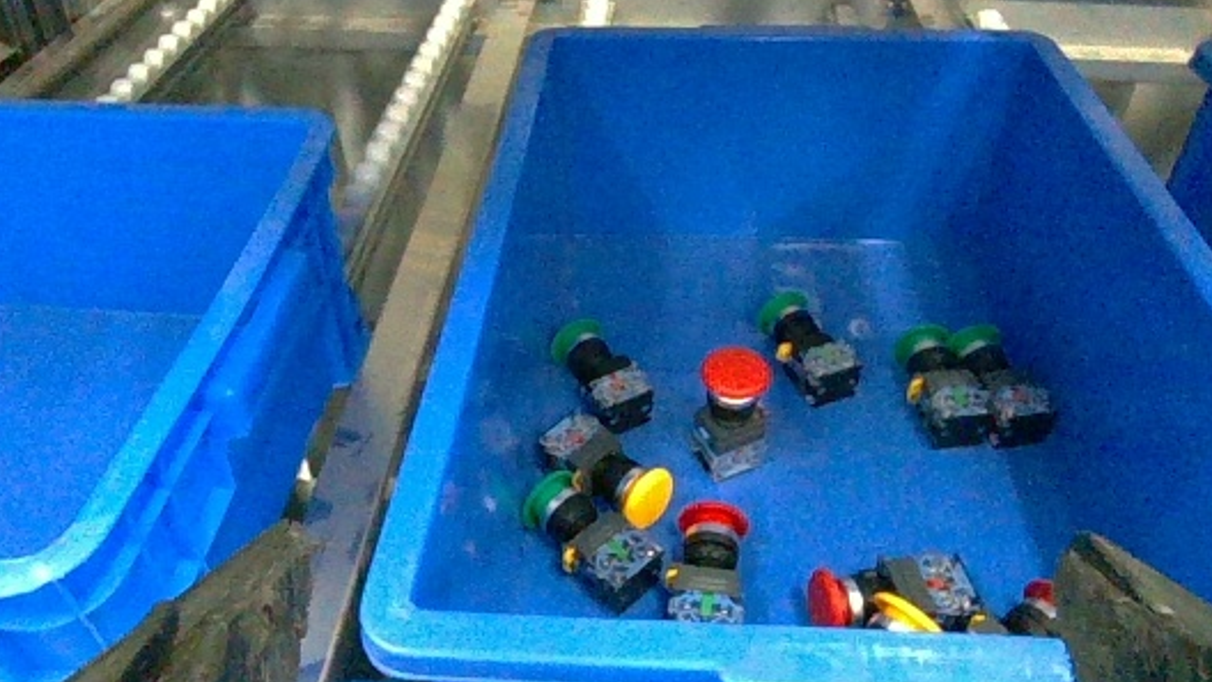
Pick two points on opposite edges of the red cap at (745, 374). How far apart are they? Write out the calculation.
Real size ≈ 3.8 cm
Endpoints: (701, 374), (770, 374)
Apparent size = 770 − 701 = 69 px
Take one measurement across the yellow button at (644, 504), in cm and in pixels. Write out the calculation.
Real size ≈ 3.4 cm
Endpoints: (634, 525), (661, 470)
Apparent size = √((661 − 634)² + (525 − 470)²) = 61 px
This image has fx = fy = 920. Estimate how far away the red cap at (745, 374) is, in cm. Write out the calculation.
Depth = focal length × real size / apparent size = 920 × 3.8 / 69 = 50.7 cm
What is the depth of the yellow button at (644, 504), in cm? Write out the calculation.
Depth = focal length × real size / apparent size = 920 × 3.4 / 61 = 51.3 cm
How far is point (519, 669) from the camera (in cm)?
28.0
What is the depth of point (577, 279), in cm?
70.5
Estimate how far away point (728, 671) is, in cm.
27.5
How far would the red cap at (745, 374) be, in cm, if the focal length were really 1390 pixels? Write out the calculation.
Depth = focal length × real size / apparent size = 1390 × 3.8 / 69 = 76.6 cm
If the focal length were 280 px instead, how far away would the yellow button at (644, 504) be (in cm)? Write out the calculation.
Depth = focal length × real size / apparent size = 280 × 3.4 / 61 = 15.6 cm
